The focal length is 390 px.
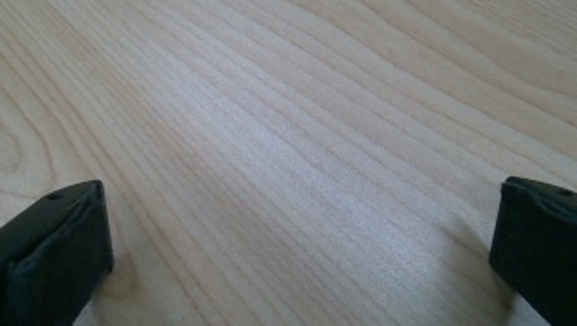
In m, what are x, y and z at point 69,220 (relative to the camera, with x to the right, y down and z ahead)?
(-0.037, 0.010, 0.064)

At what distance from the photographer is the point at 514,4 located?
14.1 cm

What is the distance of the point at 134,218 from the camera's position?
0.321ft

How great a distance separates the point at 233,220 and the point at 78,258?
0.133 feet

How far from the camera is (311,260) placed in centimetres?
9.6

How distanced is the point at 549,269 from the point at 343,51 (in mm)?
83

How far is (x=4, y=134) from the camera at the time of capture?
107 millimetres

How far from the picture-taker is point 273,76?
0.121 metres

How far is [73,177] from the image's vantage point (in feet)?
0.335

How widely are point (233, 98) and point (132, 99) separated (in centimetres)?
3.0

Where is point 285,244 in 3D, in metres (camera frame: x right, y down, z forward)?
(-0.001, 0.020, 0.097)

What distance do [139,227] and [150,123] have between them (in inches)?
1.24

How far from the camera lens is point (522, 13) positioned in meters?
0.139

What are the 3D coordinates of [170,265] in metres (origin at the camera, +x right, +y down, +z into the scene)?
(-0.029, 0.025, 0.093)

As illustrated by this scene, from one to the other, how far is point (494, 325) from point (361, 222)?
3.7 centimetres

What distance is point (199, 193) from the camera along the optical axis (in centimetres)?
10.2

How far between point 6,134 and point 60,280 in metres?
0.070

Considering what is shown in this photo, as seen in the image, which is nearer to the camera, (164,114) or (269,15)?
(164,114)

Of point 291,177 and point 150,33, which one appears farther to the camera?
point 150,33

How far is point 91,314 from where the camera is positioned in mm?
87
